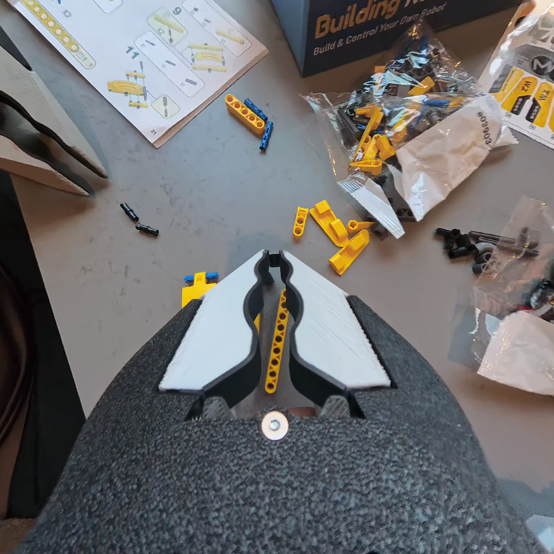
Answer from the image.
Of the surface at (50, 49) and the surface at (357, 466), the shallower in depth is the surface at (357, 466).
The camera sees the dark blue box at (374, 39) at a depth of 18.3 cm.
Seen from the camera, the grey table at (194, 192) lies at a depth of 18.3 cm.
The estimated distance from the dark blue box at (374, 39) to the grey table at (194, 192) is 18.6 cm.
